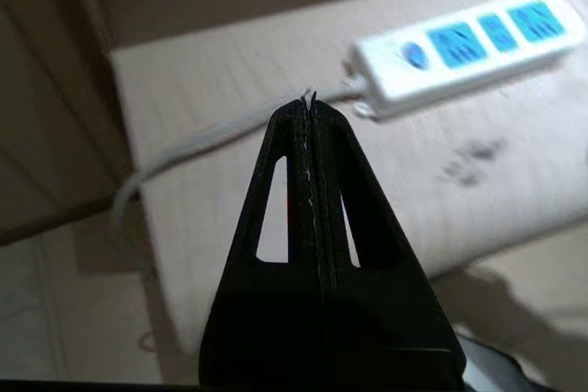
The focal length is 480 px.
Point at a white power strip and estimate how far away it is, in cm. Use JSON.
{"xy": [431, 59], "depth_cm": 33.2}
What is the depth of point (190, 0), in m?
0.380
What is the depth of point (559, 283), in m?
1.002
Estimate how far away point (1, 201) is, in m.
0.776
